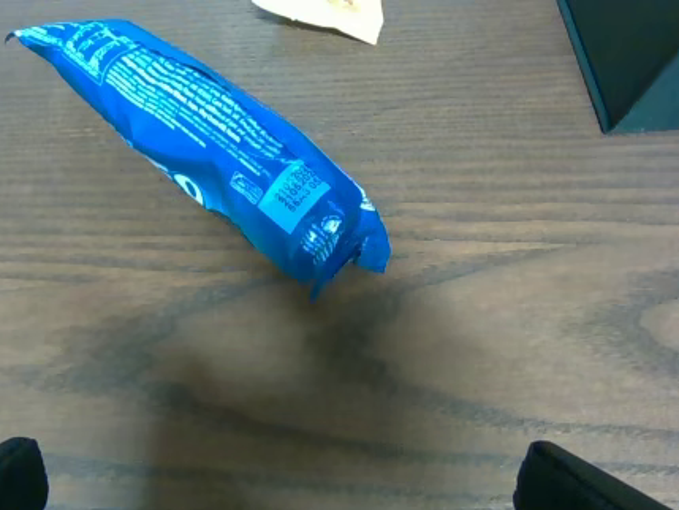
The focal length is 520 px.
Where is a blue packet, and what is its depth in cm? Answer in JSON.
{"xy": [228, 149], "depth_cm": 19.1}
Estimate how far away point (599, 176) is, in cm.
22.8
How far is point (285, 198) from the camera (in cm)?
18.2
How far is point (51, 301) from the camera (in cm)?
21.4
